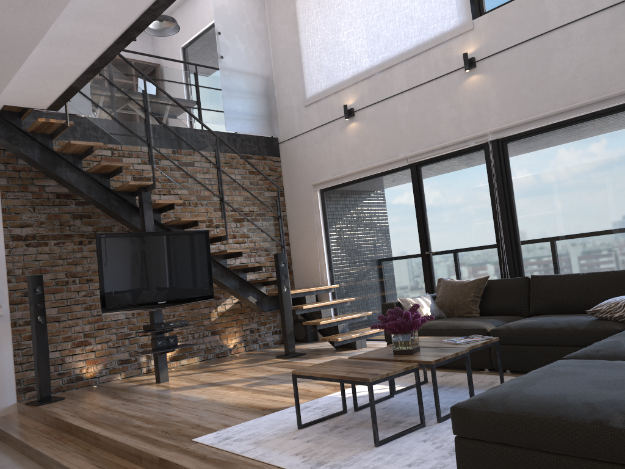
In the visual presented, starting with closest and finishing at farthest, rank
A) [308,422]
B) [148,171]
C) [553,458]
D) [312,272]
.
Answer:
[553,458] → [308,422] → [148,171] → [312,272]

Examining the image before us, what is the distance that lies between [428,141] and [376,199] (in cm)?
103

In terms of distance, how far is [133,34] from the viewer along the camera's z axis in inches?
144

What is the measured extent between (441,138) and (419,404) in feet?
11.7

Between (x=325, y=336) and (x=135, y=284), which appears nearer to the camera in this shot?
(x=135, y=284)

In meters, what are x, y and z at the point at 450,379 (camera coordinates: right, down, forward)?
(1.05, 1.04, 4.11)

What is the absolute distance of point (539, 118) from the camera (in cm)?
503

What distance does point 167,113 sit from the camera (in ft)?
18.6

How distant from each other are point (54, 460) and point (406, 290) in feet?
13.4

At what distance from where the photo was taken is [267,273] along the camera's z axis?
7.49m

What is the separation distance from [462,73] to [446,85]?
0.22 m

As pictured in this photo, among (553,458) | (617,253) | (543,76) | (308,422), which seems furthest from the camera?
(543,76)

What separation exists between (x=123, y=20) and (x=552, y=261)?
164 inches

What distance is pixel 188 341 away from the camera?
6581 millimetres

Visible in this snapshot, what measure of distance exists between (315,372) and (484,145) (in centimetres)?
345

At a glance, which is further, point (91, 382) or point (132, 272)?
point (91, 382)

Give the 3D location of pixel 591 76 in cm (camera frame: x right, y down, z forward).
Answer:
(243, -145, 470)

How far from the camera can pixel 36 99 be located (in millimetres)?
4639

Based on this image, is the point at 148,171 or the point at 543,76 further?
the point at 148,171

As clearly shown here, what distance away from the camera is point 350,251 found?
277 inches

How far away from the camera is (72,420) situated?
4209 mm

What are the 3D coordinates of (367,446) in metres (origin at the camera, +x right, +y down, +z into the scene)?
(0.28, 1.05, 2.80)

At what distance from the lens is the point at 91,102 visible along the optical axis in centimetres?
514
